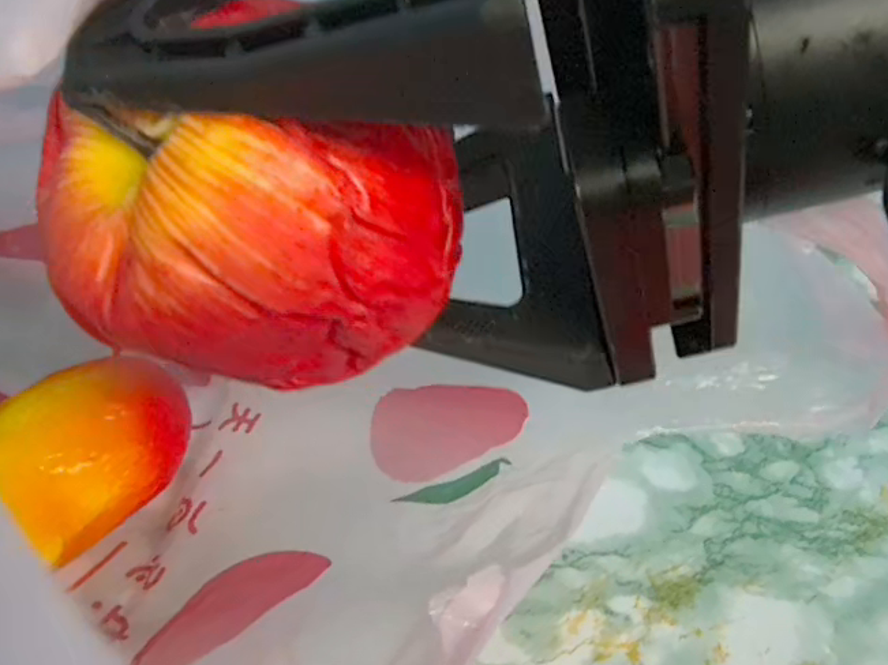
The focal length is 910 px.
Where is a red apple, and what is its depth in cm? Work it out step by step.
Position in the image: (243, 252)
Edges: (38, 232), (455, 267)
Apparent span = √((455 − 38)² + (267 − 232)²) = 418 px
Actual span ≈ 6.8 cm
Distance = focal length × actual span ÷ apparent span = 910 × 6.8 ÷ 418 = 14.8 cm
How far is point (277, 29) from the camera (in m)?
0.133
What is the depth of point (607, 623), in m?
0.340
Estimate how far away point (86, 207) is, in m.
0.146
